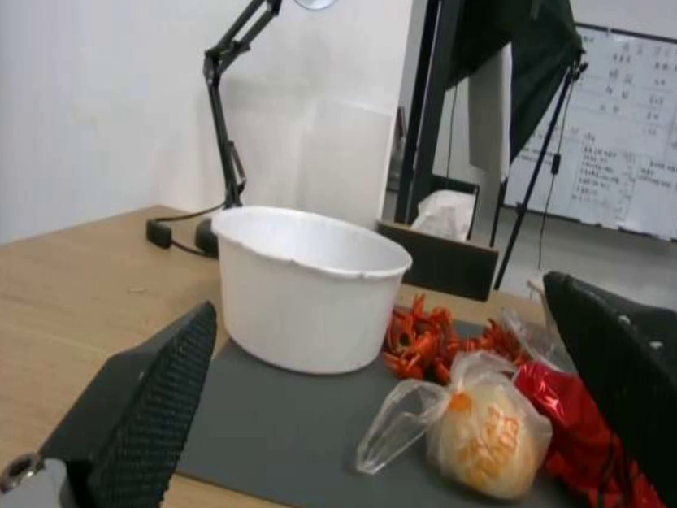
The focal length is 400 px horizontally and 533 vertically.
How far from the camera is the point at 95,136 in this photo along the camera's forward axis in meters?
0.87

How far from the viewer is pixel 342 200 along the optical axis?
792 millimetres

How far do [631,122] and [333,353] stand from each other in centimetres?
274.7

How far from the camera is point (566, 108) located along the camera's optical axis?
2.39 metres

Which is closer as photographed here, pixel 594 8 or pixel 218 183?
pixel 218 183

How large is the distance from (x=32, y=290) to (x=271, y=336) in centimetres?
27.4

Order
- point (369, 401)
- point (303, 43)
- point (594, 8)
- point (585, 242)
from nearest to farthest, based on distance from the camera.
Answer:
1. point (369, 401)
2. point (303, 43)
3. point (594, 8)
4. point (585, 242)

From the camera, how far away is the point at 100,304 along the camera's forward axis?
0.43m

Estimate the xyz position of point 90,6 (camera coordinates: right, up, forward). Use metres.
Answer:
(-0.510, 0.382, 0.823)

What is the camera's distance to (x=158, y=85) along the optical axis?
83.8 cm

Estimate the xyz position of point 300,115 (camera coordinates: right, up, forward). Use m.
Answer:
(-0.078, 0.213, 0.820)

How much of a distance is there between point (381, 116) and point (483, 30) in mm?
335

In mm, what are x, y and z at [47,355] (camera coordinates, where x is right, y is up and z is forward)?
(-245, -64, 331)

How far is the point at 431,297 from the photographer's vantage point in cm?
69.5

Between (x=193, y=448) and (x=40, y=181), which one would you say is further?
(x=40, y=181)

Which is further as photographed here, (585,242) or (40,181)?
(585,242)

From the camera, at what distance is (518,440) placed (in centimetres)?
27.1

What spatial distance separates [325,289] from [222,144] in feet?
1.48

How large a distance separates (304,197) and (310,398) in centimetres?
50.3

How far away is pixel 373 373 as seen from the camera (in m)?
0.41

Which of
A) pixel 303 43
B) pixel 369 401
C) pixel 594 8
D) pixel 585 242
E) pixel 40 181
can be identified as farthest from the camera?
pixel 585 242

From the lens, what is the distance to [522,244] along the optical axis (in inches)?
111.10

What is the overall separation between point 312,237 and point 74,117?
0.66 metres
